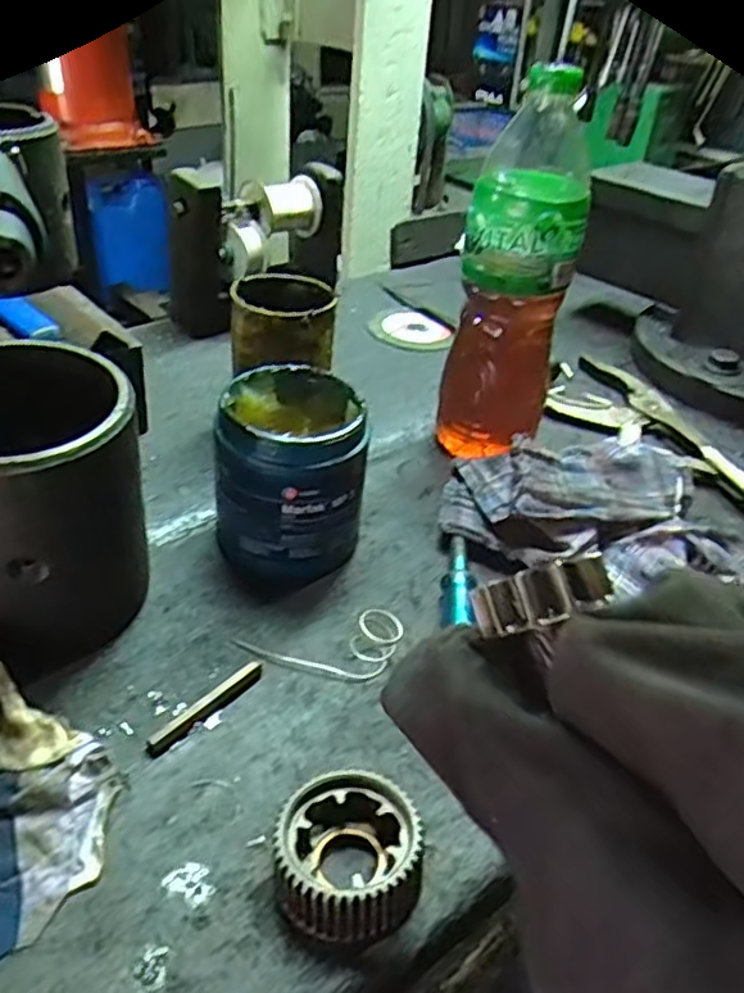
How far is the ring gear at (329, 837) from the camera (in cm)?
32.5
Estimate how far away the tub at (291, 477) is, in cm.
47.7
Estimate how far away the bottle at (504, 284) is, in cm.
53.3
